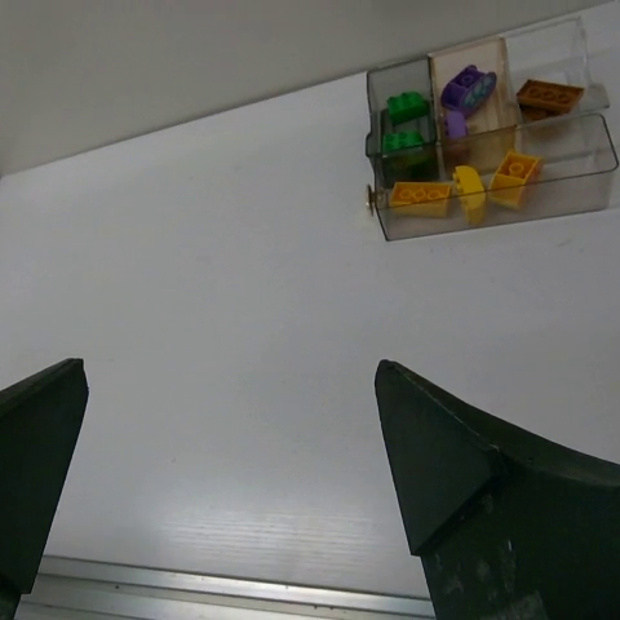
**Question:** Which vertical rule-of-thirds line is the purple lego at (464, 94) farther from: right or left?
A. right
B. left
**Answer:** B.

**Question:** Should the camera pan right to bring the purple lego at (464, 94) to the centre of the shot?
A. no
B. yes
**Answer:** B.

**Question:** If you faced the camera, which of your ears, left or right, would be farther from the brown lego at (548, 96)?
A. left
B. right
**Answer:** B.

